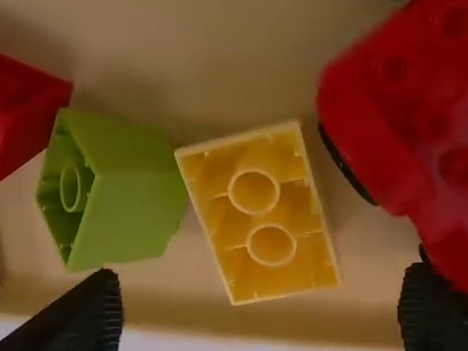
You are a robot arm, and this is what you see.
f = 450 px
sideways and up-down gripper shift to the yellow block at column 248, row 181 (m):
0.004 to the left; 0.008 up
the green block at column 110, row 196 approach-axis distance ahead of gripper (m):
0.023
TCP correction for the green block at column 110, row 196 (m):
0.038 to the left; 0.008 up
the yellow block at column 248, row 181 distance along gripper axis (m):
0.031
